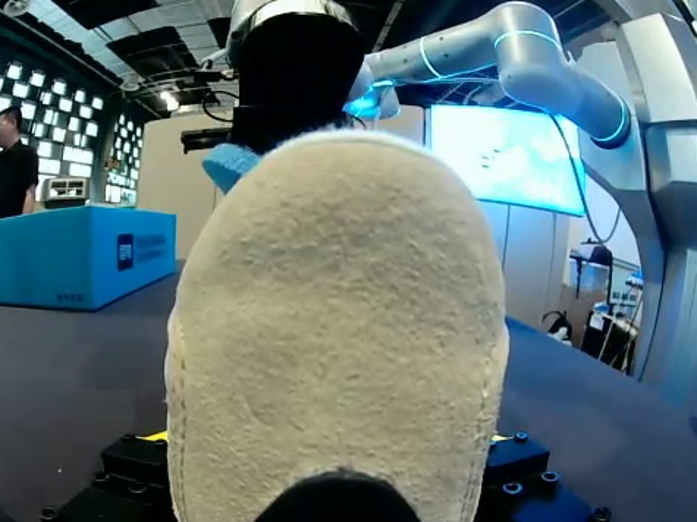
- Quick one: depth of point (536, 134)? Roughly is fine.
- roughly 160 cm
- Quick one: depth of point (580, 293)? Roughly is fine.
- roughly 223 cm
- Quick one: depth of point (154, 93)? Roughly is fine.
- roughly 457 cm
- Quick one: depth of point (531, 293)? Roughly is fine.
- roughly 232 cm
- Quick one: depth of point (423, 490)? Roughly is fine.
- roughly 4 cm
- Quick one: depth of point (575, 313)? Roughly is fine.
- roughly 223 cm
